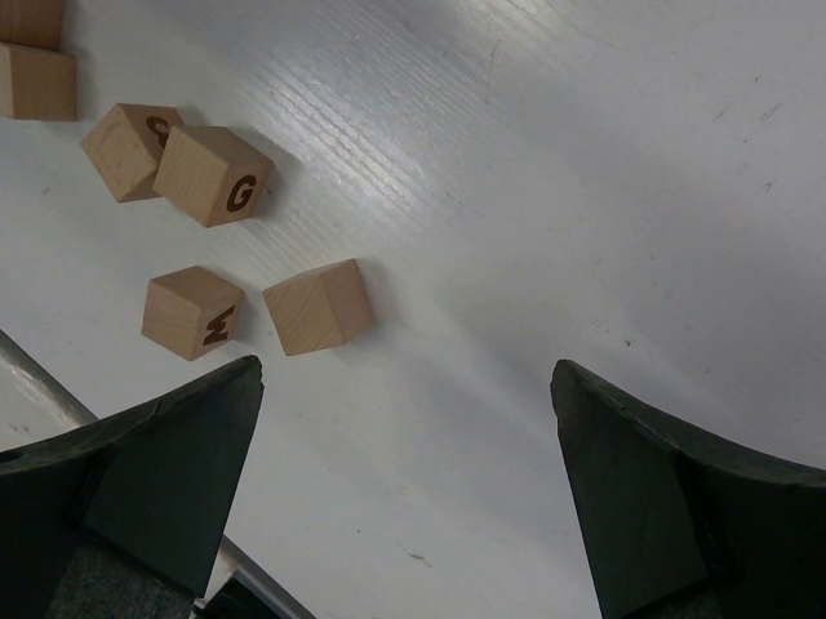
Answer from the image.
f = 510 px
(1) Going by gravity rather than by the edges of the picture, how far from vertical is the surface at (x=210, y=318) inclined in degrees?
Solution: 2
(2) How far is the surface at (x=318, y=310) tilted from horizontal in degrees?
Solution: 1
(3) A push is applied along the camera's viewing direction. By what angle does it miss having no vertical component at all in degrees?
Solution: 63
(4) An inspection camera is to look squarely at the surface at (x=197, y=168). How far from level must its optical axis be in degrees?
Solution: 89
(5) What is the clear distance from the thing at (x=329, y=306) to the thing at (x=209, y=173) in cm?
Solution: 3
